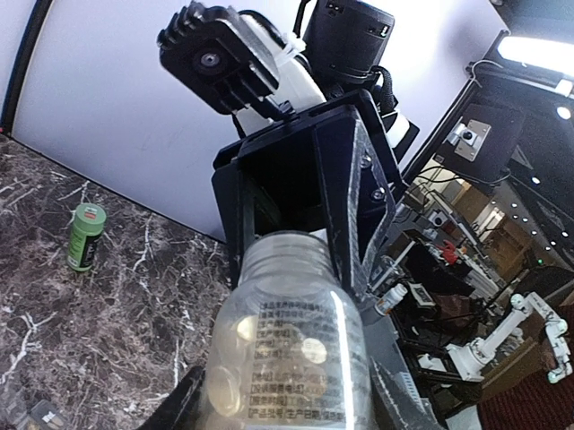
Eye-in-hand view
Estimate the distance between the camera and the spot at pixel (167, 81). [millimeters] 601 mm.
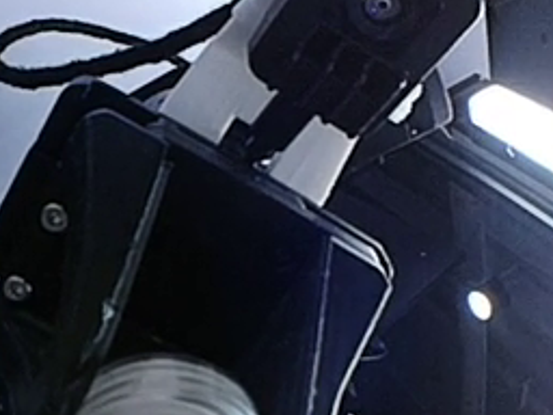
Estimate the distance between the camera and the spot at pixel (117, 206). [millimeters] 148 mm.
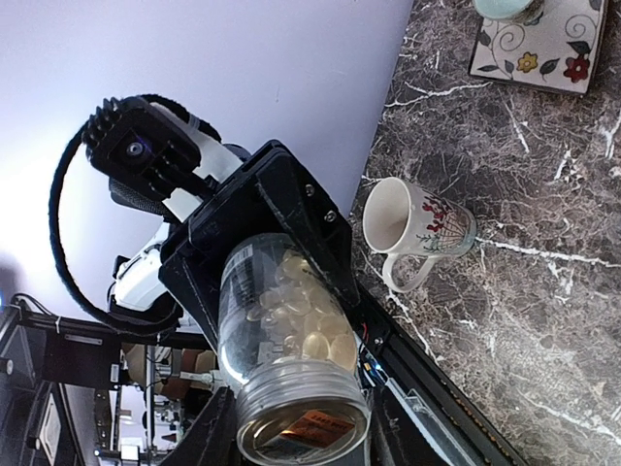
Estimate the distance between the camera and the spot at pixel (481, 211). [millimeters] 408 mm.
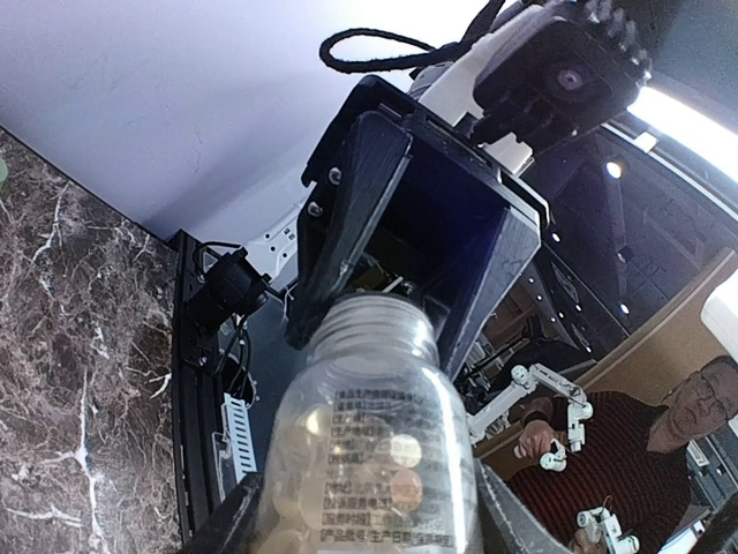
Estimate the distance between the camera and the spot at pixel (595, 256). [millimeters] 4636 mm.
